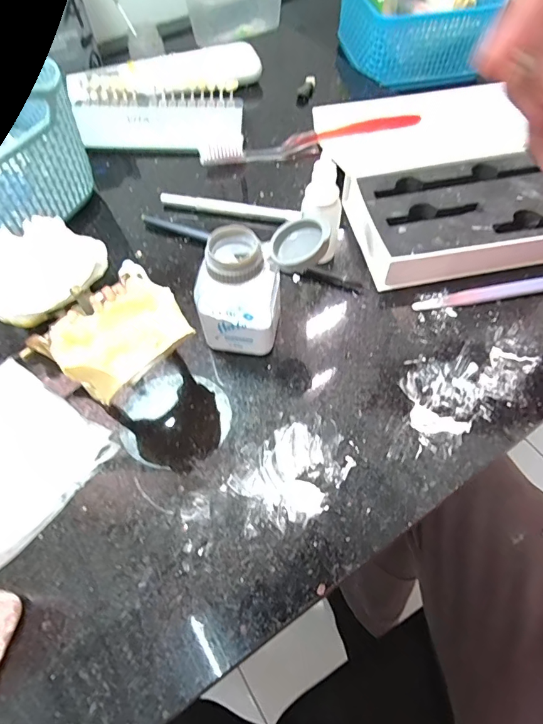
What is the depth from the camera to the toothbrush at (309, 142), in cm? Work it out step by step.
Edges: (200, 162), (419, 123)
Actual span across the line of sight ≈ 18.5 cm
Apparent span = √((419 − 200)² + (162 − 123)²) = 222 px
Focal length ≈ 420 px
Depth = focal length × actual span / apparent span = 420 × 18.5 / 222 = 35.0 cm
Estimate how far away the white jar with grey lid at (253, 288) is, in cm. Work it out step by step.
Edges: (241, 224), (241, 355)
Actual span across the line of sight ≈ 7.1 cm
Apparent span = 355 − 224 = 131 px
Depth = focal length × actual span / apparent span = 420 × 7.1 / 131 = 22.8 cm
